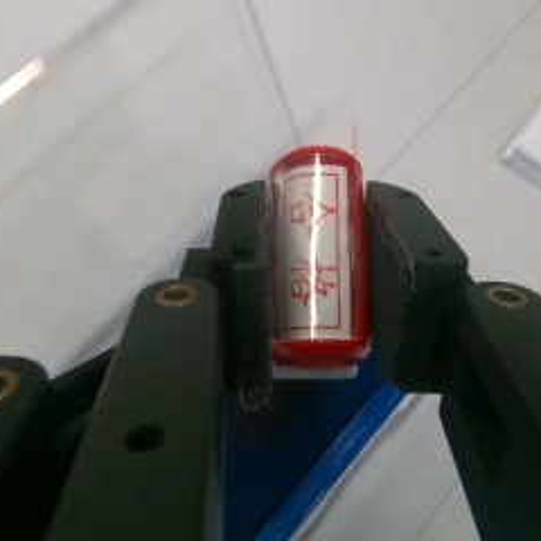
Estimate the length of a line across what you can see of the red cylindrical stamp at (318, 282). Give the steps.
True span ≈ 4.7 cm
Edge pixels: (314, 147), (322, 365)
Span in the image = √((322 - 314)² + (365 - 147)²) = 218 px
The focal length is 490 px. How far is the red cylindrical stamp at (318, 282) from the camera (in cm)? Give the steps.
Distance from the camera = focal length · true span / span in the image = 490 · 4.7 / 218 = 10.6 cm
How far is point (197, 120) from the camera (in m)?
0.216
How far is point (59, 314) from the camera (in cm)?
18.6
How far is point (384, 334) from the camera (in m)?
0.096
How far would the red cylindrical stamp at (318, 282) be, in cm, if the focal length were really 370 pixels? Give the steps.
Distance from the camera = focal length · true span / span in the image = 370 · 4.7 / 218 = 8.0 cm
